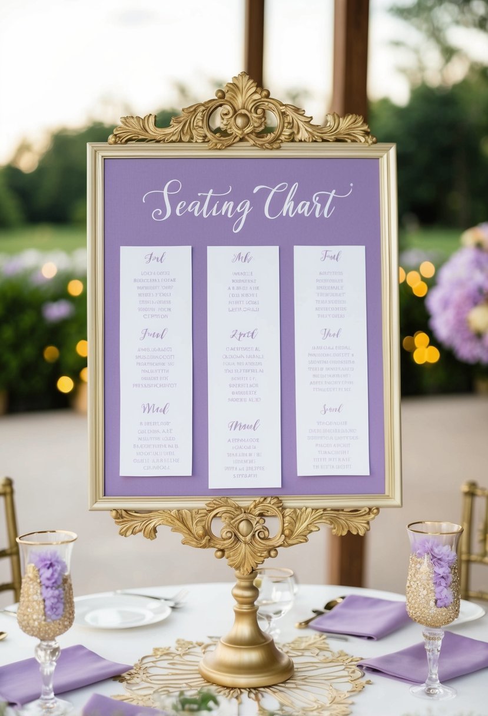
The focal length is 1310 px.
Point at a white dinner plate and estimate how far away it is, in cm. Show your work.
Location: (119, 610)
Edges: (75, 612), (170, 610)
Apparent span = √((170 − 75)² + (612 − 610)²) = 95 px
Actual span ≈ 15.3 cm
Distance from the camera = focal length × actual span / apparent span = 1310 × 15.3 / 95 = 211.0 cm
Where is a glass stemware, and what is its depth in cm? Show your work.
Location: (434, 593)
Edges: (432, 699), (434, 522)
Apparent span = √((434 − 432)² + (699 − 522)²) = 177 px
Actual span ≈ 23.6 cm
Distance from the camera = focal length × actual span / apparent span = 1310 × 23.6 / 177 = 174.7 cm
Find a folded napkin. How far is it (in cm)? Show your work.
Location: (364, 617)
Edges: (311, 622), (407, 614)
Apparent span = √((407 − 311)² + (622 − 614)²) = 96 px
Actual span ≈ 15.1 cm
Distance from the camera = focal length × actual span / apparent span = 1310 × 15.1 / 96 = 206.1 cm
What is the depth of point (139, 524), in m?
1.855
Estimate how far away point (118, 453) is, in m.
1.861
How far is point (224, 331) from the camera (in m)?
1.867
